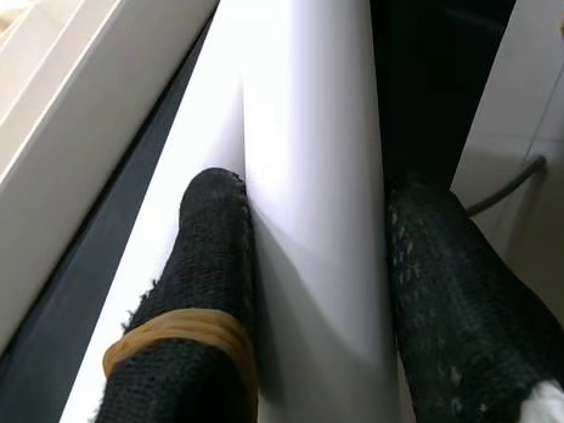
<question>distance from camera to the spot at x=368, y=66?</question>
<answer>Approximately 0.10 meters.</answer>
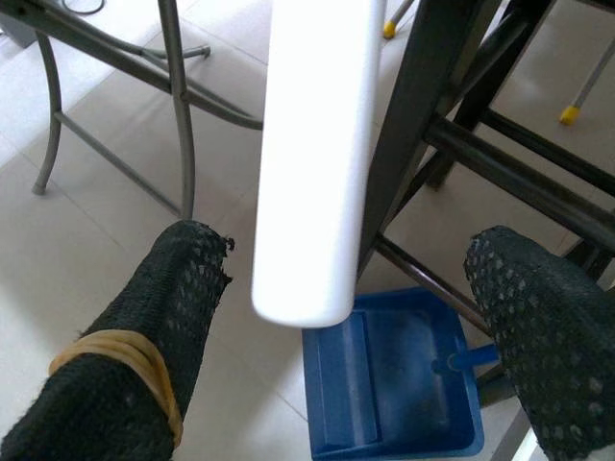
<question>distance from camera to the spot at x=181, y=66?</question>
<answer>Approximately 0.56 meters.</answer>
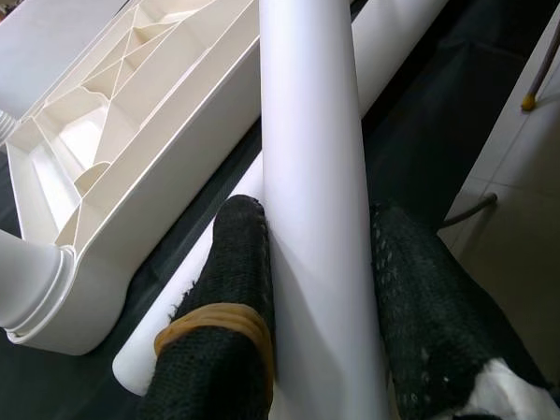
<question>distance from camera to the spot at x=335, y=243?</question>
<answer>Approximately 0.08 meters.</answer>
